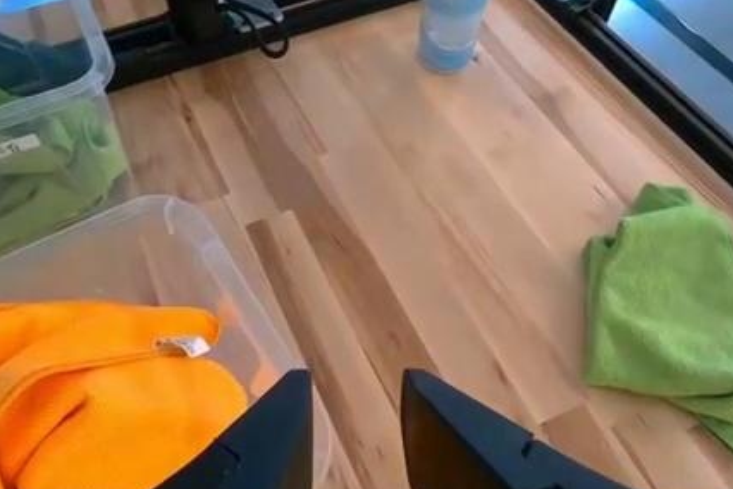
Move the green towel at column 726, row 345, not the camera: which way, horizontally, gets it centred in the image?

left

Relative to the orange cloth at column 35, row 410, where is the green towel at column 726, row 345 along the camera's left/right, up/down and forward/back axes? Report lengths in millimeters. Roughly is fine. Use signs: + is right and up and forward.

[+414, +19, +124]

